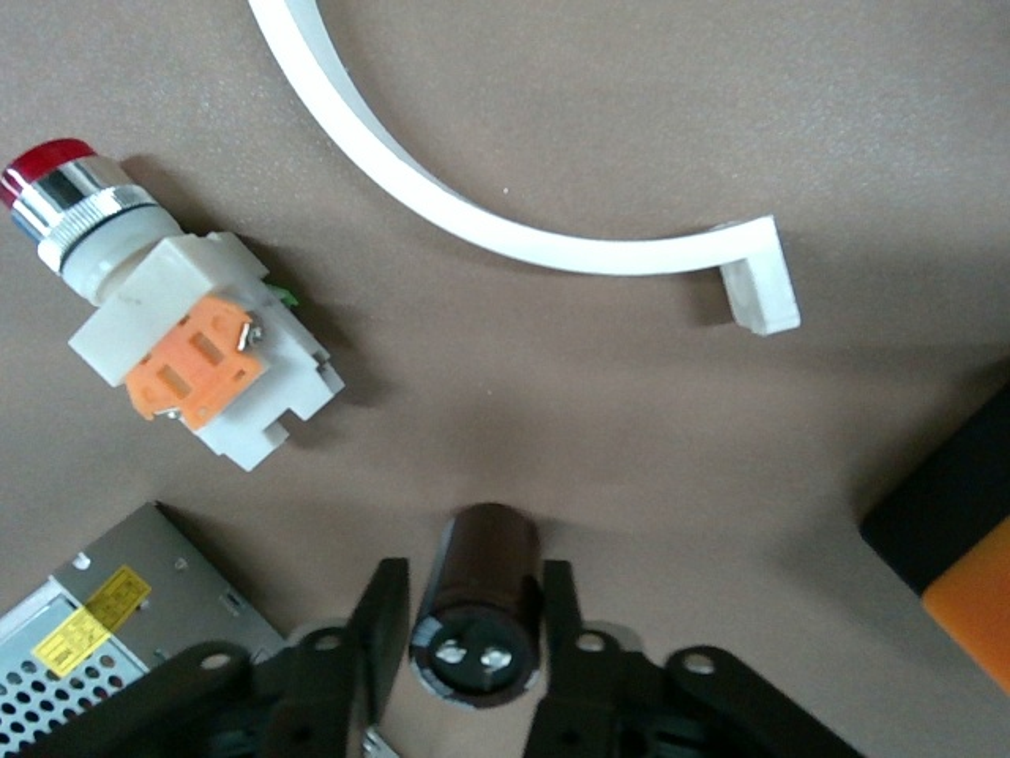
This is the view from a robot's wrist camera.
To head to the red-tipped button, should the capacitor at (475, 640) move down or up in the image? -> Up
Against the capacitor, is the red-tipped button positioned right or left in this shot? -> Left
Does the capacitor have a width smaller than 1 centimeter? Answer yes or no. -> No
